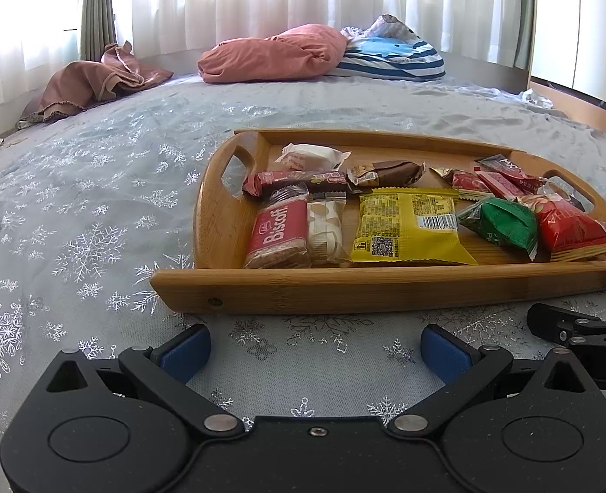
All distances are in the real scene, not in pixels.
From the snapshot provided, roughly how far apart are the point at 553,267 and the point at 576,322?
54 millimetres

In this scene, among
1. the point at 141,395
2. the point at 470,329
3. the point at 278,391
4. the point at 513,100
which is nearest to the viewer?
the point at 141,395

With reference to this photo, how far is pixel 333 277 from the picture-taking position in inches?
5.73

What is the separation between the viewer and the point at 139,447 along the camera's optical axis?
0.156 ft

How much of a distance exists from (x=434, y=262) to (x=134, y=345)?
0.162m

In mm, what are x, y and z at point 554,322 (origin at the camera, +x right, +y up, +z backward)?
(122, -37, -120)

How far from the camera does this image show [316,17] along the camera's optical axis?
1.304m

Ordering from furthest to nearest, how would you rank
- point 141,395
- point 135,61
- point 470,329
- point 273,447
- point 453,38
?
point 453,38
point 135,61
point 470,329
point 141,395
point 273,447

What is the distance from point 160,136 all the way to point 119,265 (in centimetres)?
29.3

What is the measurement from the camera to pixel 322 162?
27.5 cm

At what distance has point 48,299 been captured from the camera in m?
0.155

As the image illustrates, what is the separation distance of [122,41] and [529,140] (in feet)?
5.929

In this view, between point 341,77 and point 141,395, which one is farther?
point 341,77

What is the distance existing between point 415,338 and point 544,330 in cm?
7.0

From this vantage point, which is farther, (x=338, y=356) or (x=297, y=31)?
(x=297, y=31)

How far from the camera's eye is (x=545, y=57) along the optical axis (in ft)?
3.375

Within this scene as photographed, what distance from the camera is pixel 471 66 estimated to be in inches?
53.92

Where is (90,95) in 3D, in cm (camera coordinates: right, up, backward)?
(-77.2, 54.2, -88.7)

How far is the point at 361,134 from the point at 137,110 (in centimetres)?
52.1

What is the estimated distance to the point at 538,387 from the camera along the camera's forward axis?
0.196 ft

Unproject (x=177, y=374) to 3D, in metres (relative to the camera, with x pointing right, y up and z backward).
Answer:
(-0.046, -0.046, -0.106)

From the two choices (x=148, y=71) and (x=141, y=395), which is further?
(x=148, y=71)

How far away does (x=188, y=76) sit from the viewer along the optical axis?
1281mm
